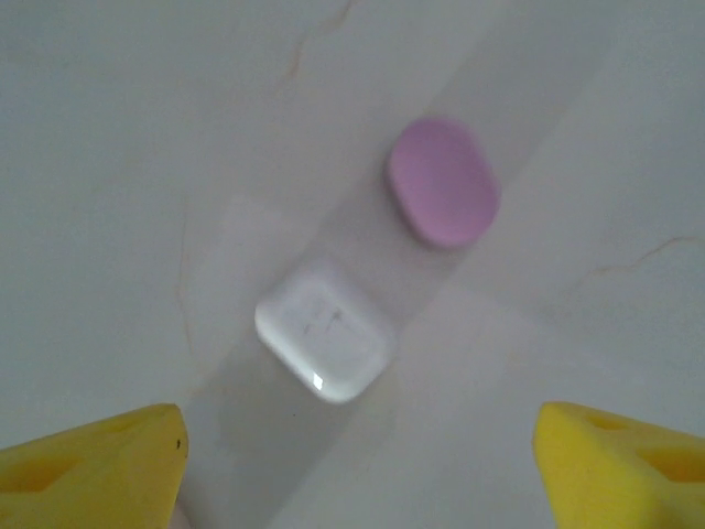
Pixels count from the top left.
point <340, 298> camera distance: 19.2 cm
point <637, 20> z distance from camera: 24.7 cm
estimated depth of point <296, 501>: 18.6 cm
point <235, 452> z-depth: 18.6 cm
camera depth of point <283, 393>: 19.2 cm
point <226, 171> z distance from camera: 20.5 cm
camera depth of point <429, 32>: 23.0 cm
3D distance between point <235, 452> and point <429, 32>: 22.9 cm
